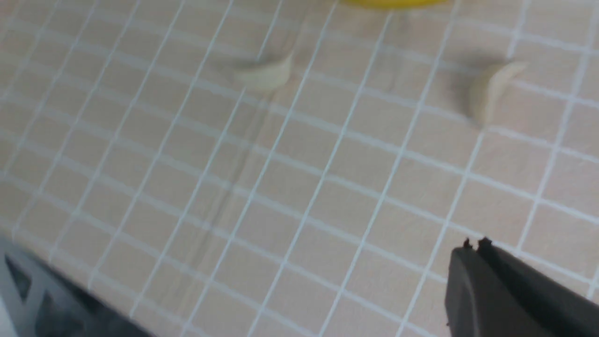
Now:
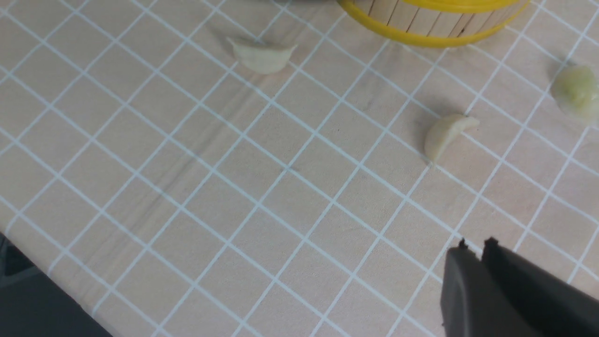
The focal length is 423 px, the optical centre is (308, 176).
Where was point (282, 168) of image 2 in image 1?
[319, 176]
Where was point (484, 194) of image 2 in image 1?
[562, 144]
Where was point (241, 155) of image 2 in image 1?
[275, 173]
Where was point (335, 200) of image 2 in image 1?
[384, 195]
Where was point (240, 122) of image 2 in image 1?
[265, 142]
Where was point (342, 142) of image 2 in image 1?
[377, 129]
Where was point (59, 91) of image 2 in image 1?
[101, 156]
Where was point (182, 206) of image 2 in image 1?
[232, 236]
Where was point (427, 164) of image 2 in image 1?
[480, 130]
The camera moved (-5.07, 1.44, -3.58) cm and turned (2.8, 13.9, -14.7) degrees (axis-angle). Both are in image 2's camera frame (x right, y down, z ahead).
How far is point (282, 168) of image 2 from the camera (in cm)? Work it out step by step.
In image 1: (319, 176)
Lens distortion: small
Corrected for the turn = (319, 176) rotated by (-2.8, -13.9, 14.7) degrees = (213, 186)
Disparity in x = 213 - 282 = -69 px
Pixels from centre = 213 - 308 = -95 px
Depth = (focal length * move right - pixels from centre * move ahead) / disparity = (423 * (-5.07) - (-95) * (-3.58)) / (-69) = (-2144.61 - 340.1) / (-69) = -2484.71 / (-69) = 36.0 cm
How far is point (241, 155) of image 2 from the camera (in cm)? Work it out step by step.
In image 1: (275, 173)
Lens distortion: small
Corrected for the turn = (275, 173) rotated by (-2.8, -13.9, 14.7) degrees = (168, 172)
Disparity in x = 168 - 241 = -73 px
Pixels from centre = 168 - 308 = -140 px
Depth = (focal length * move right - pixels from centre * move ahead) / disparity = (423 * (-5.07) - (-140) * (-3.58)) / (-73) = (-2144.61 - 501.2) / (-73) = -2645.81 / (-73) = 36.2 cm
